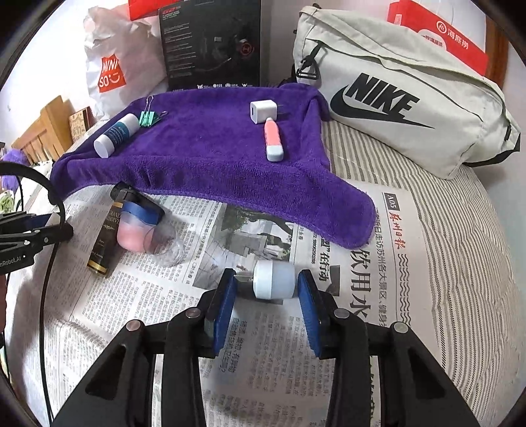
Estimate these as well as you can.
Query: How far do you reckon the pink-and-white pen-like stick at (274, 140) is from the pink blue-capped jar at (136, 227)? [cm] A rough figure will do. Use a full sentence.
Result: Going straight from the pink-and-white pen-like stick at (274, 140) to the pink blue-capped jar at (136, 227) covers 15 centimeters.
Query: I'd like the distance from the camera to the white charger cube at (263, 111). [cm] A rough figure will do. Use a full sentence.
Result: The distance from the camera to the white charger cube at (263, 111) is 23 centimeters.
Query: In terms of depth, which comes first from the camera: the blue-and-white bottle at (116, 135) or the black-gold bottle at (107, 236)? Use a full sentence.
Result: The nearer to the camera, of the blue-and-white bottle at (116, 135) and the black-gold bottle at (107, 236), is the black-gold bottle.
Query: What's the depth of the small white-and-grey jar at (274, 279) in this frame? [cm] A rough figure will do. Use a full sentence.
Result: The small white-and-grey jar at (274, 279) appears at a camera distance of 11 centimeters.
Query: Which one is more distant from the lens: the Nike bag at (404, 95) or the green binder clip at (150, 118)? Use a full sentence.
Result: Of the Nike bag at (404, 95) and the green binder clip at (150, 118), the one with the larger depth is the green binder clip.
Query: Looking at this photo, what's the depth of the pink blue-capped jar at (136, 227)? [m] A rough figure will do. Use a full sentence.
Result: The z-distance from the camera to the pink blue-capped jar at (136, 227) is 0.12 meters.
